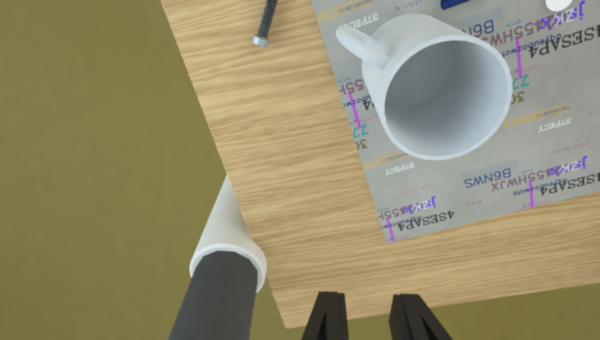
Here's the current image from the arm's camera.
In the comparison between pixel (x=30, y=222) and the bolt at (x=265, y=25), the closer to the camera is the bolt at (x=265, y=25).
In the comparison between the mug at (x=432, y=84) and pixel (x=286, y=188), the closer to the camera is the mug at (x=432, y=84).
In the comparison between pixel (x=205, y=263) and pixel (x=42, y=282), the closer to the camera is pixel (x=205, y=263).
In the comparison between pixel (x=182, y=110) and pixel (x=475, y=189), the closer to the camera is pixel (x=475, y=189).
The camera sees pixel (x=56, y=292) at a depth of 182.2 cm.
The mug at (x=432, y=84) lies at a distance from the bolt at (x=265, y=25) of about 16.1 cm.
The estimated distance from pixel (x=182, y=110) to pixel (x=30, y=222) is 87.0 cm.
